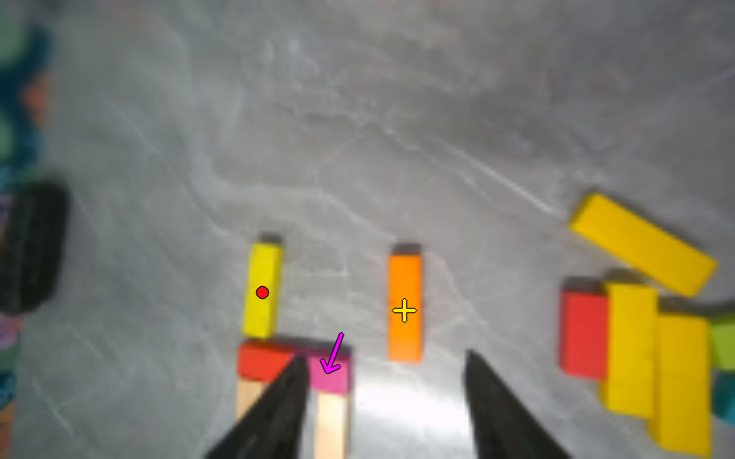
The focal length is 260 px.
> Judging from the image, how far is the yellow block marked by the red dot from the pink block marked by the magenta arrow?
About 0.098 meters
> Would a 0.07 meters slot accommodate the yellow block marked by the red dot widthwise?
Yes
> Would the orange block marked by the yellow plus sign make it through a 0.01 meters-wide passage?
No
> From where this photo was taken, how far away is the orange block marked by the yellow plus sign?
About 0.231 meters
